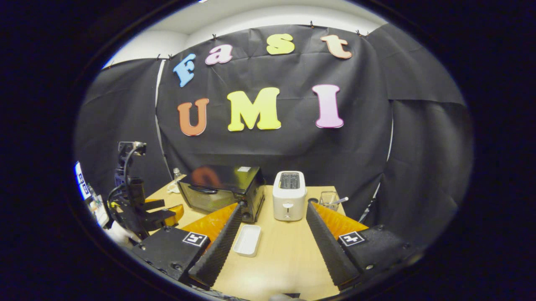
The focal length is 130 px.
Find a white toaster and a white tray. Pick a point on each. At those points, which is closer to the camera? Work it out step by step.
White toaster: pixel (289, 192), depth ≈ 43.4 cm
White tray: pixel (246, 243), depth ≈ 34.0 cm
Compare the depths: 34.0 < 43.4
Closer: white tray
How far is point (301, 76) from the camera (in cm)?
66.9
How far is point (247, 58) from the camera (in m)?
0.69
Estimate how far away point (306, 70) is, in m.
0.65
